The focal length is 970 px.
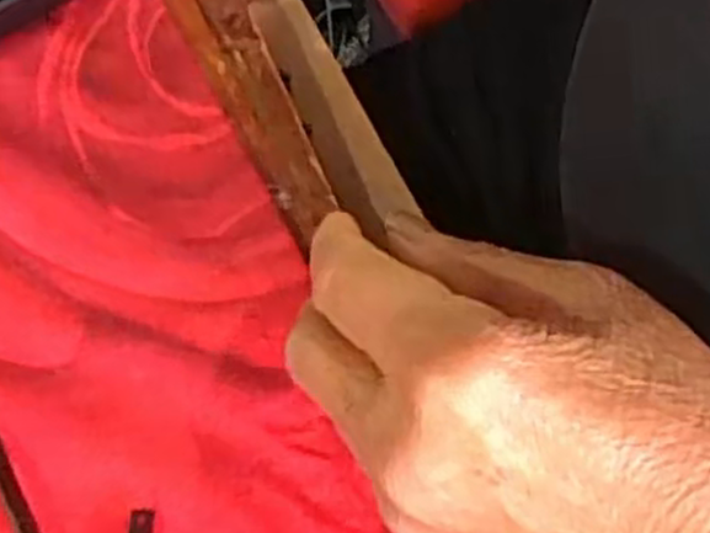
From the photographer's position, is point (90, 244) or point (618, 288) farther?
point (90, 244)

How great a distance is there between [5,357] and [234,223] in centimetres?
8.4

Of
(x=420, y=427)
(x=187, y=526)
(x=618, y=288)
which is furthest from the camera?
(x=187, y=526)

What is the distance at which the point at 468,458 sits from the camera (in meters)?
0.208

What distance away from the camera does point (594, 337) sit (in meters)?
0.215

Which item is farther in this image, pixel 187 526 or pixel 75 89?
pixel 75 89

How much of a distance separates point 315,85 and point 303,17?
0.102 feet

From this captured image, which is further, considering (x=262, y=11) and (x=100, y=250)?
(x=262, y=11)

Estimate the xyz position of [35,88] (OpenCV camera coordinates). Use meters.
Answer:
(-0.114, -0.064, 0.349)

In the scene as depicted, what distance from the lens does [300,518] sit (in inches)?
11.83

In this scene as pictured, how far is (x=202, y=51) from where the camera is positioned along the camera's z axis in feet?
1.166

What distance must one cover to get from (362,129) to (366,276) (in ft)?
0.453

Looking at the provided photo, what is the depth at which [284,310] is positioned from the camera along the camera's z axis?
32.1 centimetres

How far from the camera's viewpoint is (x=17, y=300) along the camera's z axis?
1.069ft

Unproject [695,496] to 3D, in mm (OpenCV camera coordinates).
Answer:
(71, 48, 201)

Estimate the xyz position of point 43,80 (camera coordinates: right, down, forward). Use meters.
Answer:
(-0.111, -0.067, 0.350)

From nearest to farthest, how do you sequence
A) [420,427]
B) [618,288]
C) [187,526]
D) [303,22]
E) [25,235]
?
1. [420,427]
2. [618,288]
3. [187,526]
4. [25,235]
5. [303,22]

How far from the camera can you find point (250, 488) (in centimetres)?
30.4

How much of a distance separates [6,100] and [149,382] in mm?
117

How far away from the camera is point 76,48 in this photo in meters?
0.354

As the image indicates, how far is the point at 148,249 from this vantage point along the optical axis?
1.085 feet

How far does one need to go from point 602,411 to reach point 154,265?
175 mm

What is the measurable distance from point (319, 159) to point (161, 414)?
0.335 feet
